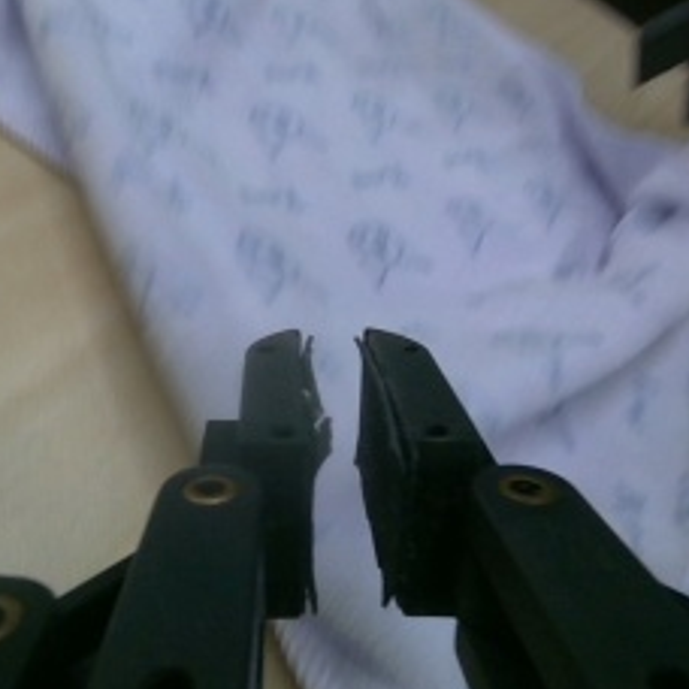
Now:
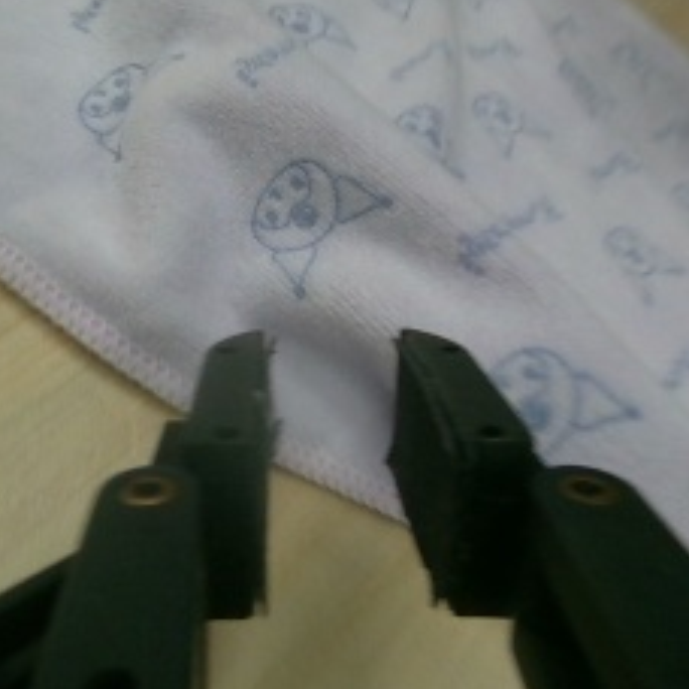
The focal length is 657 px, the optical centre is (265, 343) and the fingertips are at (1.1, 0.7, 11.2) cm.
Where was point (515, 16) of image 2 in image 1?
[353, 7]
